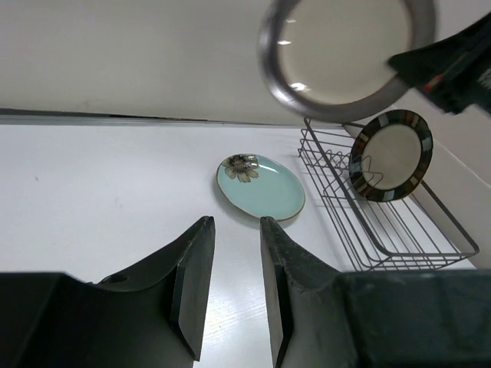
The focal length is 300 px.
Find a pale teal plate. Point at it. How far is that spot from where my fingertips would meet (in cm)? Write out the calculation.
Where the fingertips would meet: at (235, 221), depth ~ 14.9 cm
Pale teal plate: at (258, 184), depth ~ 66.3 cm
Forward = object depth - fingertip depth = 66.3 - 14.9 = 51.4 cm
Right of the fingertips ~ 2.9 cm
Down from the fingertips ~ -2.5 cm
Total distance = sqrt(forward**2 + right**2 + down**2) = sqrt(51.4**2 + 2.9**2 + (-2.5)**2) = 51.5 cm
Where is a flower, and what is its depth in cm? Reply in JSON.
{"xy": [239, 165], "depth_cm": 68.0}
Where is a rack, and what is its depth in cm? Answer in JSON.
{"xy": [389, 235], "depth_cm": 69.4}
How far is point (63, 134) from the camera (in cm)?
59.5
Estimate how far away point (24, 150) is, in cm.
53.5
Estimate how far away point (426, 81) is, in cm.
33.1
